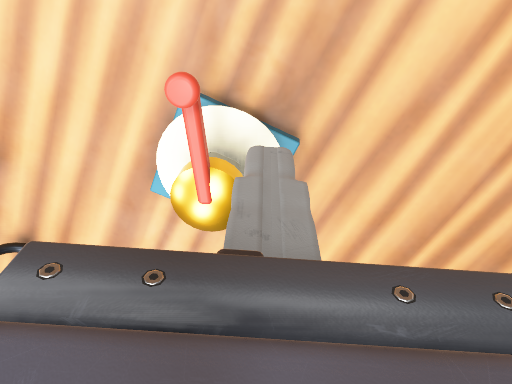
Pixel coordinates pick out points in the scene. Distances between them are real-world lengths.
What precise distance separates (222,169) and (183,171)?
30 millimetres

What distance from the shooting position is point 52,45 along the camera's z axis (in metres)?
0.299

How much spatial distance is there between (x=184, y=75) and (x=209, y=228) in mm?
126

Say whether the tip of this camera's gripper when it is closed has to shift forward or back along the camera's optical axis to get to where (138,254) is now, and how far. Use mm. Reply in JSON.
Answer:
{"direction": "back", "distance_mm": 87}

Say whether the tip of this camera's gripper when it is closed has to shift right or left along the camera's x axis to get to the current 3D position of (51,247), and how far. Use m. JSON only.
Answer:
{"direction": "left", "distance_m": 0.050}

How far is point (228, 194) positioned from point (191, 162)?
3.7 centimetres

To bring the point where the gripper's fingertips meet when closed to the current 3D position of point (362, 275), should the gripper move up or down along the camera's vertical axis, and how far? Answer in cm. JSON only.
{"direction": "down", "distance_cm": 3.0}

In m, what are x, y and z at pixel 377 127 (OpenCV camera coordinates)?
(0.106, -0.056, 0.309)

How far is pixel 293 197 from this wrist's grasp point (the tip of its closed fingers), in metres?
0.044

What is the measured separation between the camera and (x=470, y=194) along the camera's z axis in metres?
0.333

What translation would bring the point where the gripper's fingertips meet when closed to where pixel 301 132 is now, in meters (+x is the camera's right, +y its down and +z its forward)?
(0.035, -0.041, 0.154)

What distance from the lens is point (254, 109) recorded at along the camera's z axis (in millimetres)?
311

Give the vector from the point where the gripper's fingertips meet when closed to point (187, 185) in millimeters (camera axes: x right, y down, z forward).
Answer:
(-58, 7, 105)

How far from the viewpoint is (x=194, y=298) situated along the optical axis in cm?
6.7

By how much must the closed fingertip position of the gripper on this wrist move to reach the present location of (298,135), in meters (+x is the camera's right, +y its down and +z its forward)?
(0.033, -0.039, 0.156)

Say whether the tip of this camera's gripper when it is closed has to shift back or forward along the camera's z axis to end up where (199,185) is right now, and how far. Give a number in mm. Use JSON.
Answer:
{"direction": "forward", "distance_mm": 100}

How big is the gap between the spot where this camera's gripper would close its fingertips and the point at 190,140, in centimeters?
10.1

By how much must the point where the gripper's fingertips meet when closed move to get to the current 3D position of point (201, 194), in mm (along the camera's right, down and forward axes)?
(-47, 14, 104)

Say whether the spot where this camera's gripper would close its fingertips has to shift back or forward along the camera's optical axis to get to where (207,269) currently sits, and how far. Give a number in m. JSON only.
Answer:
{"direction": "back", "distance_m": 0.090}

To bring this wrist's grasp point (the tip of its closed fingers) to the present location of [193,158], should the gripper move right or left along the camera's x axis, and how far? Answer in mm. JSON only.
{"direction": "left", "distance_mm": 51}
